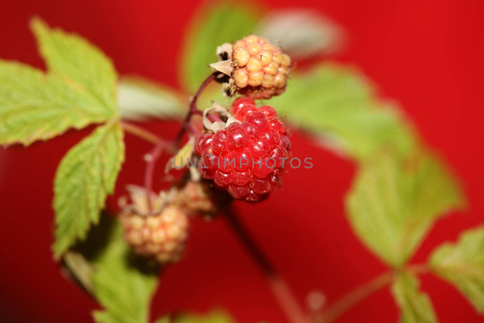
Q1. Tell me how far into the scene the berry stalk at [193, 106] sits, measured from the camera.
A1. 0.107 metres

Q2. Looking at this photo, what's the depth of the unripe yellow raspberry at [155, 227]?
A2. 0.116 metres

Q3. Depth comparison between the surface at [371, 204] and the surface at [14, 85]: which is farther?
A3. the surface at [371, 204]

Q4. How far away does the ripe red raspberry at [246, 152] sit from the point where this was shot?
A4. 0.100 metres

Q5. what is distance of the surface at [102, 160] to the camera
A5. 0.114 metres

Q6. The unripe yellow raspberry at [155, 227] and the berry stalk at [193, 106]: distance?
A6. 0.023 metres

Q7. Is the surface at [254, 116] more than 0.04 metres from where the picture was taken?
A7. yes

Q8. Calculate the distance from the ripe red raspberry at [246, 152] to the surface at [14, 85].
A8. 0.046 metres

